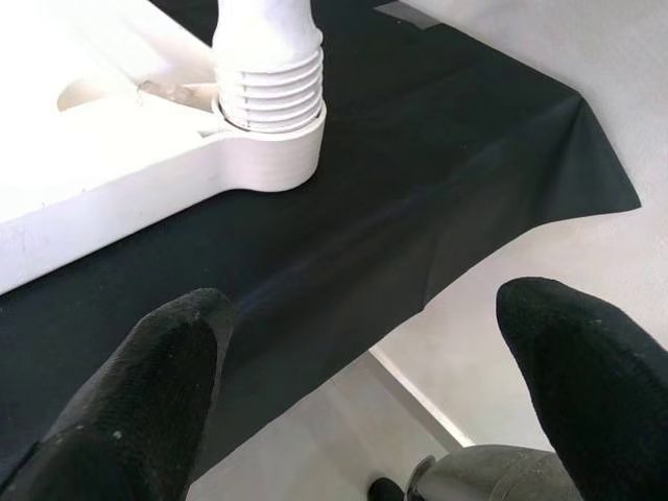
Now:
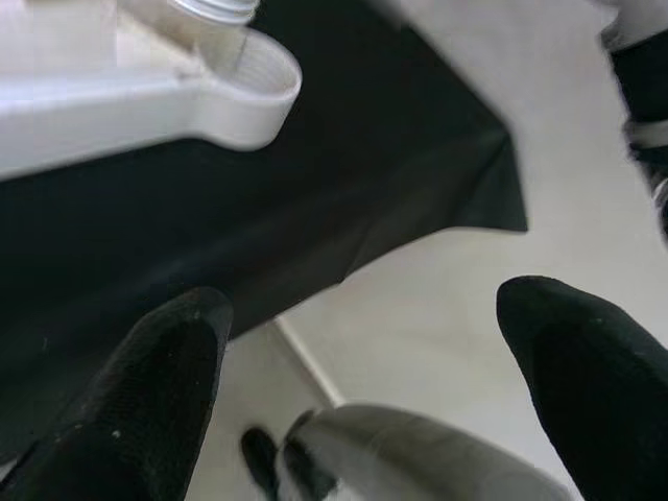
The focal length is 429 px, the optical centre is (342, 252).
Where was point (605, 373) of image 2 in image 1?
on the gripper
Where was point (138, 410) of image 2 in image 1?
on the gripper
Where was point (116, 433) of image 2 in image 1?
on the gripper
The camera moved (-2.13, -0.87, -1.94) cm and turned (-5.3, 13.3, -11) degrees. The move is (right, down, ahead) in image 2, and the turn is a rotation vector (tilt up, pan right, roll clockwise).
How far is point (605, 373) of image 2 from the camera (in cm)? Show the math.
In image 1: it moves with the camera, so can't triangulate
Estimated depth ≈ 6.7 cm
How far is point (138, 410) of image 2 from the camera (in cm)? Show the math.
In image 1: it moves with the camera, so can't triangulate
Estimated depth ≈ 6.2 cm
